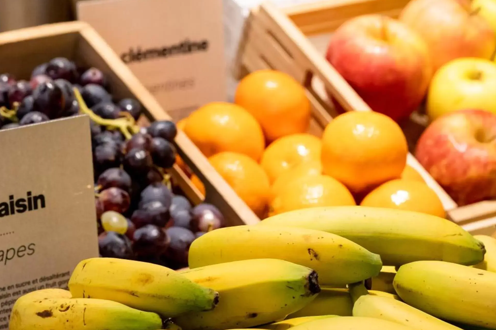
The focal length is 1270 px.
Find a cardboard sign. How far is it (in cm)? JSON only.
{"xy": [168, 42], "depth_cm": 108.1}
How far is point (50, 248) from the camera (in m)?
0.826
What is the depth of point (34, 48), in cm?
105.0
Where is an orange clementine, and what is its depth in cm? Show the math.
Location: (223, 130)
Edges: (179, 121), (263, 140)
Span in the image = sqrt((263 - 179)**2 + (140 - 121)**2) = 86 px
Physical span ~ 6.9 cm
Depth = focal length * physical span / span in the image = 1270 * 6.9 / 86 = 101.9 cm
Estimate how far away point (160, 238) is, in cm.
87.3
